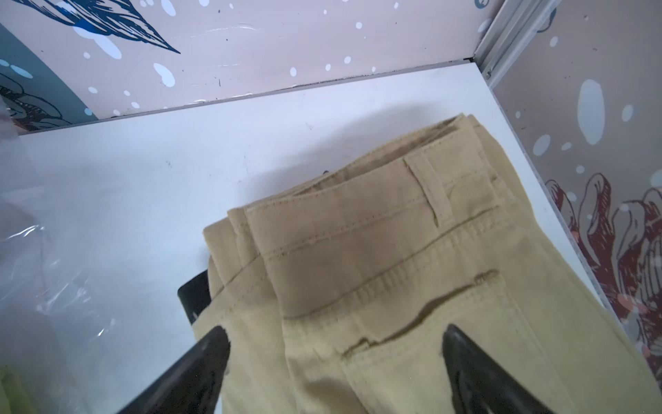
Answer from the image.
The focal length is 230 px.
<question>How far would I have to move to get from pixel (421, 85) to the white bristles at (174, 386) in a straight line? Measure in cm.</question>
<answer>Not in the image</answer>
<question>How much distance separates the camera from pixel (101, 277)? Measure in cm.</question>
<answer>23.2</answer>
<question>At which pixel can you see the tan trousers, and how far away, in cm?</question>
<answer>(376, 250), 15.6 cm</answer>
